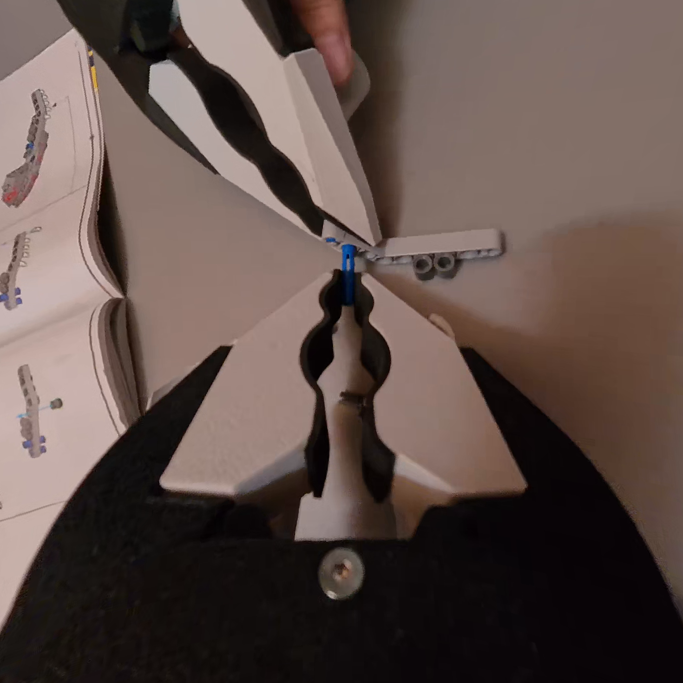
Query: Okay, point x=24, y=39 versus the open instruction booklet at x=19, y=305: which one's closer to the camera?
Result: Between point x=24, y=39 and the open instruction booklet at x=19, y=305, the one closer to the camera is the open instruction booklet at x=19, y=305.
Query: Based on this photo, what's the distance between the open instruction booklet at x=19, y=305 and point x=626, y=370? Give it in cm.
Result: The distance from the open instruction booklet at x=19, y=305 to point x=626, y=370 is 27.7 centimeters.
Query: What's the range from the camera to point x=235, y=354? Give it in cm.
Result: From the lens, point x=235, y=354 is about 9.4 centimeters away.
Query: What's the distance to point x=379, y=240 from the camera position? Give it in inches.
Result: The z-distance from the camera to point x=379, y=240 is 5.8 inches.
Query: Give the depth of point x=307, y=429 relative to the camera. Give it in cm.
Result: Looking through the camera, point x=307, y=429 is about 7.6 centimeters away.
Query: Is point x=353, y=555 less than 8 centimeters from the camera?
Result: Yes.
